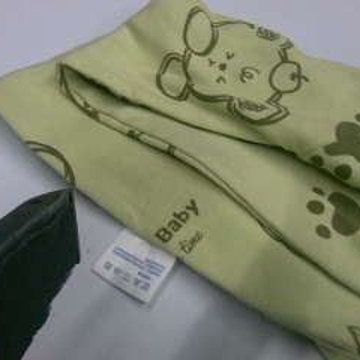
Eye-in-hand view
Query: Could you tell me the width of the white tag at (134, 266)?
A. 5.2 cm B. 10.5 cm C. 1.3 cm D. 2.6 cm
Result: D.
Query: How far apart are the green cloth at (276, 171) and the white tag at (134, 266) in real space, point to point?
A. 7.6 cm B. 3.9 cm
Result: A.
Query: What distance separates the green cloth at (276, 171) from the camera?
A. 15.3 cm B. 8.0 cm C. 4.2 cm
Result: A.
